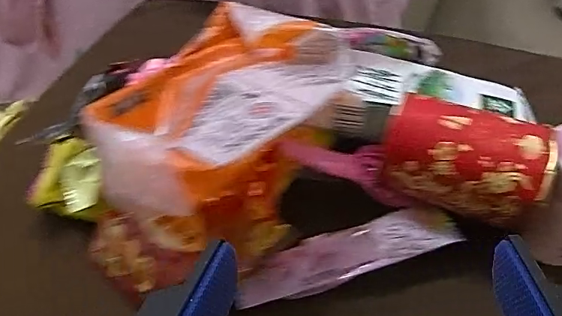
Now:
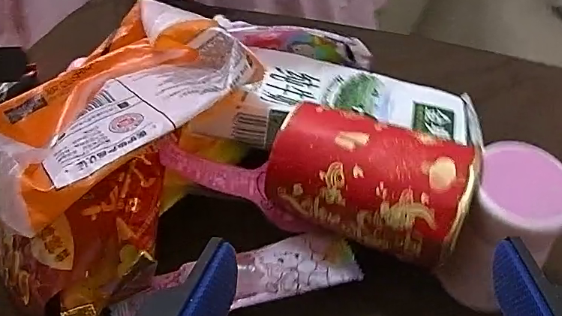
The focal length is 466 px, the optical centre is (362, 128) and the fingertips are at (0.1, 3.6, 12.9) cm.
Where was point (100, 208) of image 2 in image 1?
[231, 191]
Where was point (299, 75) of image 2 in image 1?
[380, 71]
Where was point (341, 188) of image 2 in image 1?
[452, 162]
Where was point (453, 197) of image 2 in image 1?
[542, 166]
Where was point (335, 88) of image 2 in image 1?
[412, 83]
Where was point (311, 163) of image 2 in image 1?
[422, 143]
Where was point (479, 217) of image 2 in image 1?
out of view
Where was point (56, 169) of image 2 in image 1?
[206, 152]
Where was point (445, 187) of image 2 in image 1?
[536, 157]
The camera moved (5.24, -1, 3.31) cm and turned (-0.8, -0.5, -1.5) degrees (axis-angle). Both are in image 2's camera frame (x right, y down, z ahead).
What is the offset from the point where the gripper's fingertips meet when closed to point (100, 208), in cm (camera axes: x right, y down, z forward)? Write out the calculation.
Match in image 1: (231, 191)
Lens distortion: too large to triangulate
Depth ~ 17.7 cm
Right of the camera ~ -11.4 cm
Down from the camera ~ 3.5 cm
Offset = (right, down, depth) - fingertips = (-11.4, 3.5, 17.7) - (0.1, 3.6, 12.9) = (-11.5, -0.1, 4.8) cm
Is that point where the fingertips would close? no
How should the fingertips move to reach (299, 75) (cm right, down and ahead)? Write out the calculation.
Match in image 1: (380, 71)
Lens distortion: small
Without the rotation = (380, 71) rotated by (0.8, 0.5, 1.5) degrees = (386, 65)
Shift in x = 386 - 299 = 87 px
Pixels from centre = 386 - 362 = 24 px
Depth = (focal length * move right - pixels from centre * move ahead) / shift = (466 * 5.24 - 24 * 3.31) / 87 = (2441.84 - 79.44) / 87 = 2362.4 / 87 = 27.2 cm
Right of the camera = (x - centre x) * depth / focal length = (299 - 362) * 27.2 / 466 = -3.7 cm
Down from the camera = (y - centre y) * depth / focal length = (75 - 128) * 27.2 / 466 = -3.1 cm
Offset = (right, down, depth) - fingertips = (-3.7, -3.1, 27.2) - (0.1, 3.6, 12.9) = (-3.8, -6.7, 14.3) cm
Is that point where the fingertips would close? no
